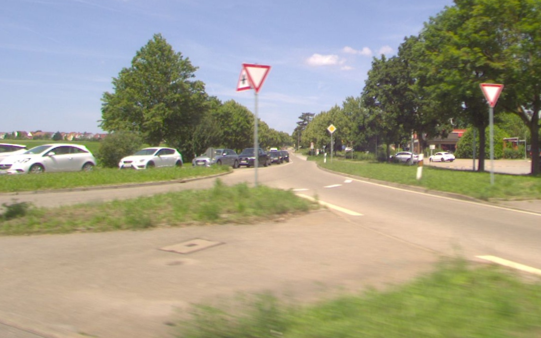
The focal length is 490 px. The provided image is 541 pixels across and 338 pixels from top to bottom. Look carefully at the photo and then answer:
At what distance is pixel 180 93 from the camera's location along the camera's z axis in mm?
41880

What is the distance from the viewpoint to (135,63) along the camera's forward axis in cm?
4302

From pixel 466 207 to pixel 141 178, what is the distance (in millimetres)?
12287

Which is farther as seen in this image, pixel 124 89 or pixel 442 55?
pixel 124 89

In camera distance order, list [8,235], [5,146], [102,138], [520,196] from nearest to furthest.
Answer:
1. [8,235]
2. [520,196]
3. [5,146]
4. [102,138]

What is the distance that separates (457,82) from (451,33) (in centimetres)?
262

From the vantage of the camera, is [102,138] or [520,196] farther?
[102,138]

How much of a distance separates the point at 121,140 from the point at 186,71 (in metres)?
9.56

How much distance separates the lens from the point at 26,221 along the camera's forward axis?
8.65 metres

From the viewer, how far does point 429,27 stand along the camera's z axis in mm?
26312

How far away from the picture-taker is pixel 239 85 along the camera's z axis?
13473 millimetres

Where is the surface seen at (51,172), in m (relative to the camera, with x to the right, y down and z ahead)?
(-8.53, 0.07, 20.86)

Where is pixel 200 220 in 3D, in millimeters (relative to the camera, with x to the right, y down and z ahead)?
(-1166, 833, 8745)

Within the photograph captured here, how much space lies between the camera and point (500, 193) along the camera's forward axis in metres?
13.9

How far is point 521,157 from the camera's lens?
73.5m

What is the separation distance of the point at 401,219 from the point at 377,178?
1116 cm

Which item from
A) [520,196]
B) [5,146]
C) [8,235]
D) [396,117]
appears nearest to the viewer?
[8,235]

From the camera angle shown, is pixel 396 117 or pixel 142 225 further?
pixel 396 117

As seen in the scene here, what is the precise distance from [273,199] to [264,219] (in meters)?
0.64

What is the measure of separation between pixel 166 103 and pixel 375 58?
22.2 metres

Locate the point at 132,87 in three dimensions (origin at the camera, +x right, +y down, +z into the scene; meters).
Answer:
(-11.63, -6.72, 43.51)

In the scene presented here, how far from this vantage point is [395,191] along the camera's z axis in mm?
16449

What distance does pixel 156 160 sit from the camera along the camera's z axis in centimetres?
2906
